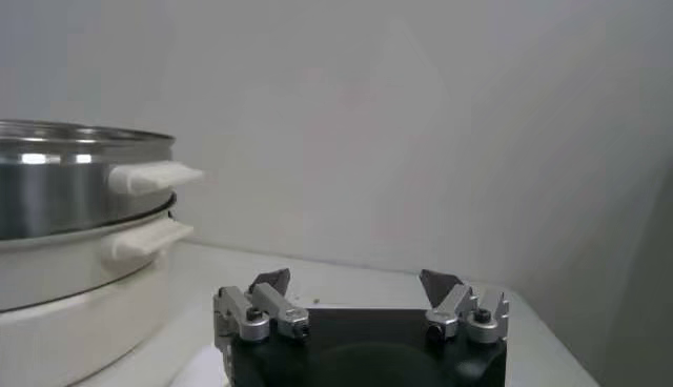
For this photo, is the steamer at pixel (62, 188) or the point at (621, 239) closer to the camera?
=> steamer at pixel (62, 188)
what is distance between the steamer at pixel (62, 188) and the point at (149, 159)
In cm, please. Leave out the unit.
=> 8.0
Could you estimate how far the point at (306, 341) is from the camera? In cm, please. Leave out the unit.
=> 14.1
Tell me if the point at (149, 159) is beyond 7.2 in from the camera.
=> Yep.
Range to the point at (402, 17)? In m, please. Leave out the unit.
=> 0.551
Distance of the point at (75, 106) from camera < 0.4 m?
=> Nope.
